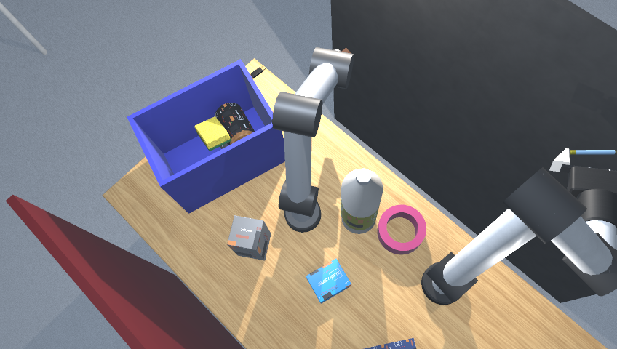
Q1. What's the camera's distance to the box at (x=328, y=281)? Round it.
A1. 119 centimetres

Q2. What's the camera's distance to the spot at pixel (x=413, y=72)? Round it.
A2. 155 centimetres

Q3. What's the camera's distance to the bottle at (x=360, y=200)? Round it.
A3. 102 centimetres

